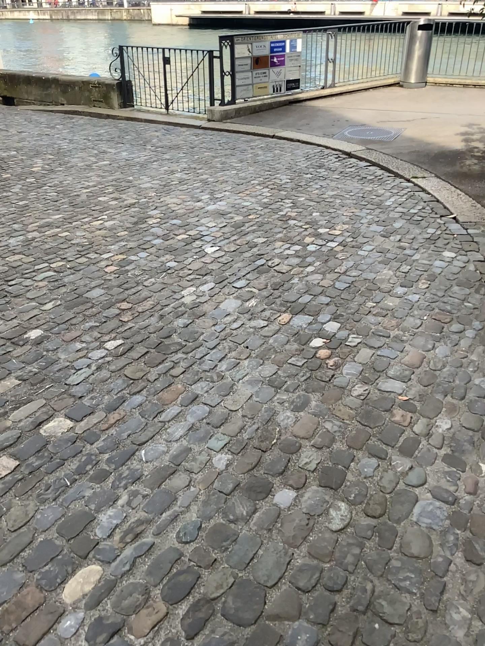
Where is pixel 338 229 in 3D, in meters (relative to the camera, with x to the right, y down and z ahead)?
(0.76, -0.68, 4.22)

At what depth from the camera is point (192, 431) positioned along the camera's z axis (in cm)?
215

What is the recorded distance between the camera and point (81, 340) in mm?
2764

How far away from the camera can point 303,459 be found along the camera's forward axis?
6.62ft

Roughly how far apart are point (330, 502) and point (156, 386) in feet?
3.14

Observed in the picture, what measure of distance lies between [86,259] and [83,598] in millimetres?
2578

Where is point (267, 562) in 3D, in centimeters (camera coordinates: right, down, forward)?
(8, 75, 163)

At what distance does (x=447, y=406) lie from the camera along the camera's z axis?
89.9 inches

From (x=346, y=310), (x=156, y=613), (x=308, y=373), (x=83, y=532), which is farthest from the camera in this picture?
(x=346, y=310)

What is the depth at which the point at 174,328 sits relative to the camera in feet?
9.45

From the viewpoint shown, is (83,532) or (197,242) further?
(197,242)

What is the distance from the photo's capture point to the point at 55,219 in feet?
14.8

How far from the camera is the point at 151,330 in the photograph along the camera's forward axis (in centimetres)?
286

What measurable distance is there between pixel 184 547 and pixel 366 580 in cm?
56

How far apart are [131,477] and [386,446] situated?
3.19 feet

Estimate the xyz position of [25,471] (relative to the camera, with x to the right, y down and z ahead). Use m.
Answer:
(-0.79, 0.57, 1.95)

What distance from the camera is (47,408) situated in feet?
7.45

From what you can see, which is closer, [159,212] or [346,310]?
[346,310]

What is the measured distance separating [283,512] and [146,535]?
0.45 metres

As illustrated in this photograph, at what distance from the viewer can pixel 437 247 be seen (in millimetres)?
3941

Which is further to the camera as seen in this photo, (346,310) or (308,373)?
(346,310)

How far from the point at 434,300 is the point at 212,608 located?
2264 mm

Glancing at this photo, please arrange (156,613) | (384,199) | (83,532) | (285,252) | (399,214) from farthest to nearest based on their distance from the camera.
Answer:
(384,199) → (399,214) → (285,252) → (83,532) → (156,613)
